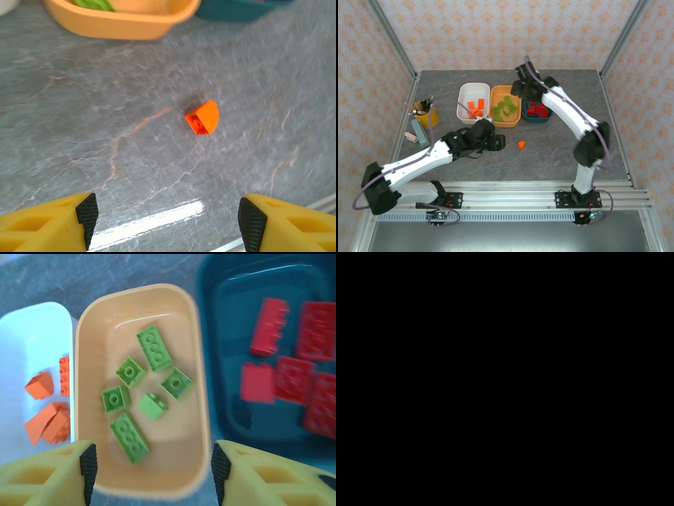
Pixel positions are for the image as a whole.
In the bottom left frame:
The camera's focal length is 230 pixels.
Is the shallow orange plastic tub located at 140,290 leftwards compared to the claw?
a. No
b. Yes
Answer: b
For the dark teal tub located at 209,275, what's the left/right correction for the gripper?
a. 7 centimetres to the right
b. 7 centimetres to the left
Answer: a
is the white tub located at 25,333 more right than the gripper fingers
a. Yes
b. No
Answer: b
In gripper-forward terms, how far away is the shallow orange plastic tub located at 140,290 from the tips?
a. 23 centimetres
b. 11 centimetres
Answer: a
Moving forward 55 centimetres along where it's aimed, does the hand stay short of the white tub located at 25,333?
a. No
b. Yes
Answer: a
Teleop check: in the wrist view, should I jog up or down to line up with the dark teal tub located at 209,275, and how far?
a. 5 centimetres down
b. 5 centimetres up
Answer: b
